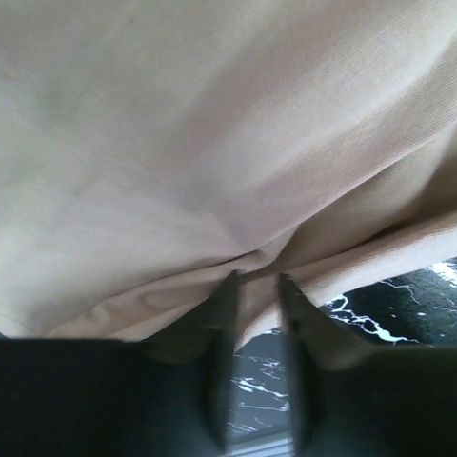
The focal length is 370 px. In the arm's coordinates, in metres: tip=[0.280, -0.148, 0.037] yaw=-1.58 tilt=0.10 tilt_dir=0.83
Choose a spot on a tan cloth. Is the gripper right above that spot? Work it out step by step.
Tan cloth: pixel (155, 147)
Spot straight below the gripper: (262, 252)
Offset right in the image ≈ -0.039 m
Offset up in the image ≈ 0.047 m
Image right, in the arm's axes = (cos(yaw), sin(yaw)) = (cos(-1.58), sin(-1.58)) = (-0.009, -1.000)
Image up, in the arm's axes = (-sin(yaw), cos(yaw)) = (1.000, -0.009)
Move = offset right × image right + offset up × image up = -0.039 × (-0.009, -1.000) + 0.047 × (1.000, -0.009) = (0.047, 0.039) m
New position = tip + move = (0.280, -0.148) + (0.047, 0.039) = (0.327, -0.109) m
Length of the move = √(0.047² + 0.039²) = 0.061 m
Lined up (within 0.02 m)? 0.061 ≥ 0.02, so no
